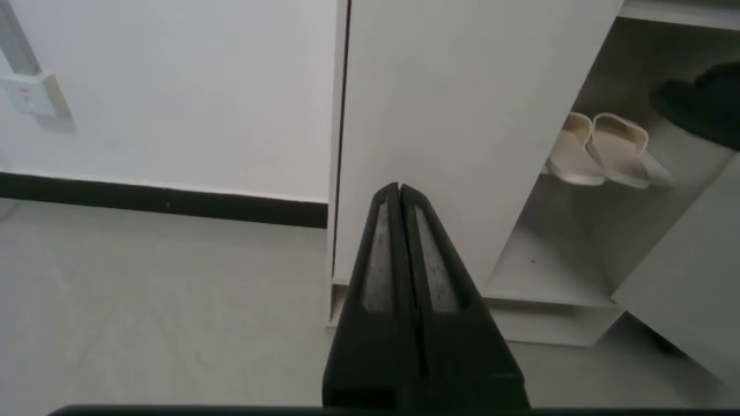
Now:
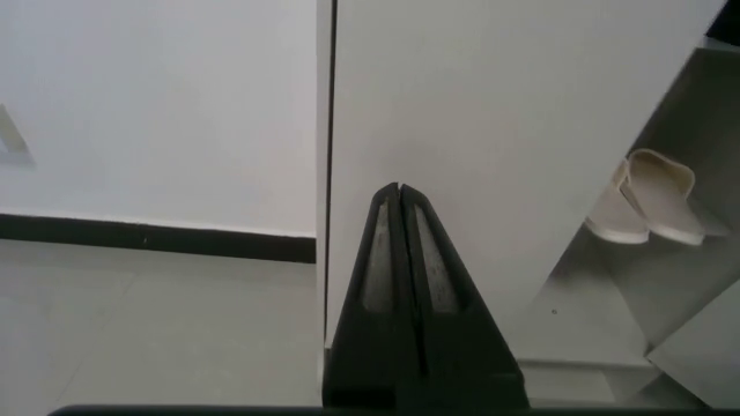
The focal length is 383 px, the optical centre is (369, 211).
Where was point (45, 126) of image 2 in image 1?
[89, 96]
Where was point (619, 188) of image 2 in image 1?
[584, 146]
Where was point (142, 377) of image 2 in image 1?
[173, 316]
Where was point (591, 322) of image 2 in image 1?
[565, 270]
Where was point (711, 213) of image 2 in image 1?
[661, 168]
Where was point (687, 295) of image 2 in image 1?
[642, 239]
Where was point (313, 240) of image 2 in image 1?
[325, 206]
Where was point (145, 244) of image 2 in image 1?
[169, 207]
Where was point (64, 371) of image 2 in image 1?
[104, 310]
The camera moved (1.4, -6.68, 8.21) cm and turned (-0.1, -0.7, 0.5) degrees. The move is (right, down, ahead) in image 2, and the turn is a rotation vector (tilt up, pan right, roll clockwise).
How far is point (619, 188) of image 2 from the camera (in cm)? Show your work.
In image 1: (584, 146)
Lens distortion: small
With the camera's turn undone = (584, 146) rotated by (0.1, 0.7, -0.5) degrees = (590, 143)
Disparity in y = 143 - 188 = -45 px
Pixels from centre = 143 - 211 = -68 px
Depth = (focal length * move down - pixels from centre * move ahead) / disparity = (383 * (-6.68) - (-68) * 8.21) / (-45) = (-2558.44 - (-558.28)) / (-45) = -2000.16 / (-45) = 44.4 cm
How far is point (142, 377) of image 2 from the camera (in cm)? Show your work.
In image 1: (173, 316)
Lens distortion: small
With the camera's turn undone = (173, 316) rotated by (0.1, 0.7, -0.5) degrees = (180, 316)
Disparity in y = 316 - 377 = -61 px
Pixels from centre = 316 - 211 = 105 px
Depth = (focal length * move down - pixels from centre * move ahead) / disparity = (383 * (-6.68) - 105 * 8.21) / (-61) = (-2558.44 - 862.05) / (-61) = -3420.49 / (-61) = 56.1 cm
